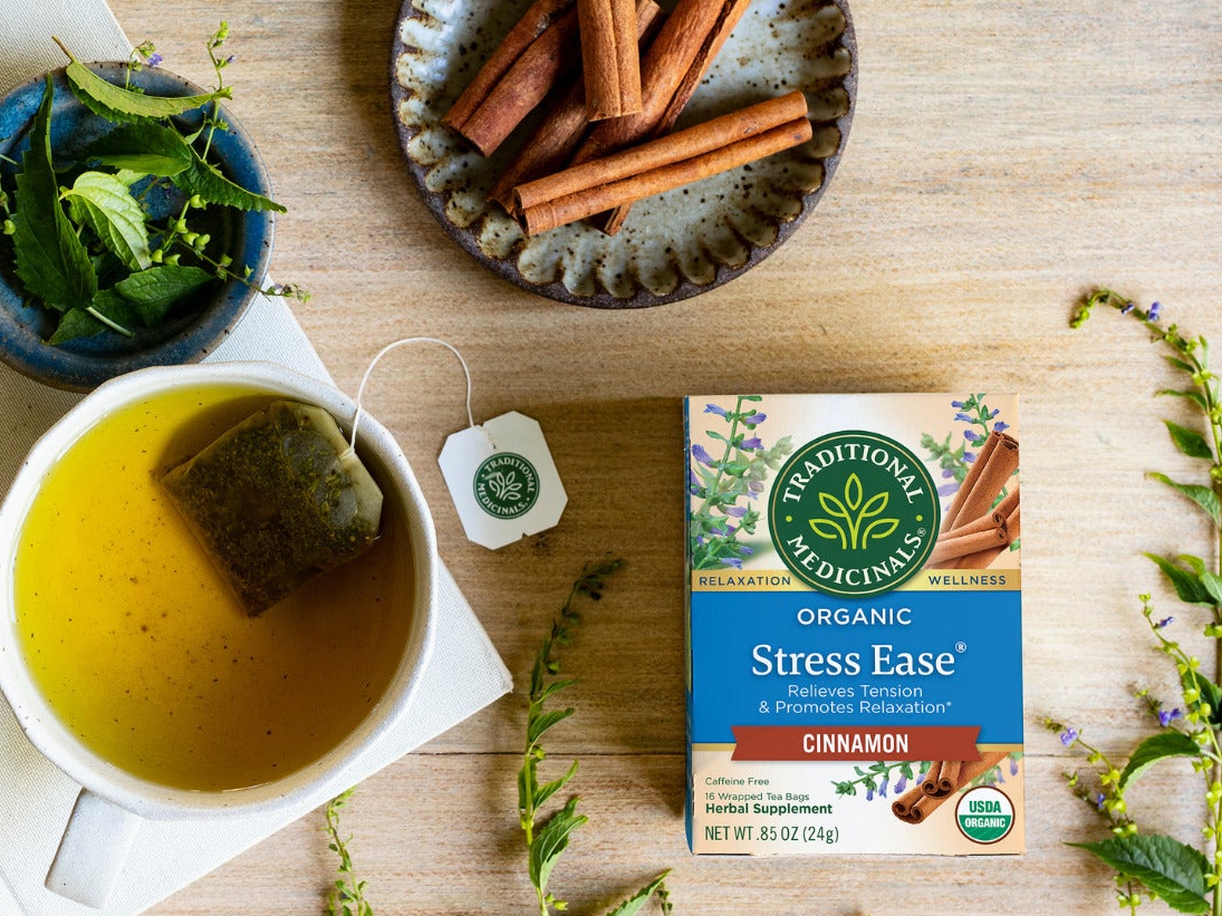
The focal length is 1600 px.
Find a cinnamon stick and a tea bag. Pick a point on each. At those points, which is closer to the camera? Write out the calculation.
Cinnamon stick: pixel (666, 164), depth ≈ 42.6 cm
Tea bag: pixel (278, 502), depth ≈ 37.6 cm
Comparison: 37.6 < 42.6
Closer: tea bag
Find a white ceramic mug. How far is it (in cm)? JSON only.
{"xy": [94, 772], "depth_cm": 36.6}
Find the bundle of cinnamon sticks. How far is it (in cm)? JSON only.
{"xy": [617, 70], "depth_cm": 41.7}
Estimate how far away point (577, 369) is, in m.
0.443
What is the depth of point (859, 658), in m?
0.414
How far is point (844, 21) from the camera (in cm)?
42.8
